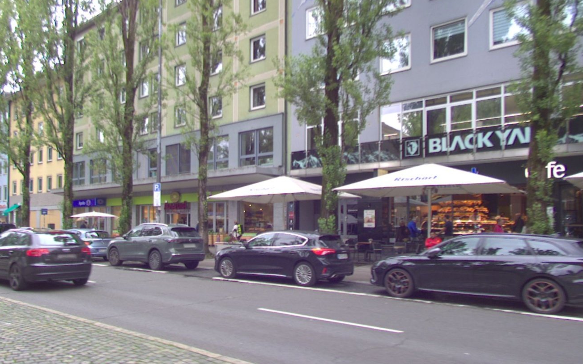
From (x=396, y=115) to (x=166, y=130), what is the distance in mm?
17431

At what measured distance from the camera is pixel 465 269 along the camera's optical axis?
9287 mm

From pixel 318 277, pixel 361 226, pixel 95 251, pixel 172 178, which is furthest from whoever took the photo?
pixel 172 178

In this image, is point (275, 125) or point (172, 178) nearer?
point (275, 125)

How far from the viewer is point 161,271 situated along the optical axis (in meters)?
14.9

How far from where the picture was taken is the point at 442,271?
9.48 metres

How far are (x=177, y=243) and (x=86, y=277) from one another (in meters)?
6.05

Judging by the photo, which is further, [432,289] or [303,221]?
[303,221]

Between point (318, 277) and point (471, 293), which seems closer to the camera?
point (471, 293)

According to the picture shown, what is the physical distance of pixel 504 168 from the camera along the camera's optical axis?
19190 mm

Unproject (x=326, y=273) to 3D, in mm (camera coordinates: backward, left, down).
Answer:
(-11261, -871, 2230)

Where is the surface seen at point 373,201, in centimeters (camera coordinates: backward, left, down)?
(-2244, -397, 96)

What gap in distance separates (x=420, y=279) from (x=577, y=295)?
268 centimetres

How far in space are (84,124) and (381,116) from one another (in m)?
29.0

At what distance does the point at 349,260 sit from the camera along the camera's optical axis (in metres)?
11.9

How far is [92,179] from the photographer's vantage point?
38260 mm

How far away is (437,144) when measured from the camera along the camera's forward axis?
771 inches

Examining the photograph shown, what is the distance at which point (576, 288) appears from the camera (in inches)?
326

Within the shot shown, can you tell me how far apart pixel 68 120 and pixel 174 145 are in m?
7.21

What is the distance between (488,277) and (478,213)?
47.7 feet

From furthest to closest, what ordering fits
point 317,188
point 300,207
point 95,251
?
1. point 300,207
2. point 317,188
3. point 95,251

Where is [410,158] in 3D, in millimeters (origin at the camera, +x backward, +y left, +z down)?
(-20106, -5050, -931)

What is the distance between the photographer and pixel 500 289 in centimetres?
893
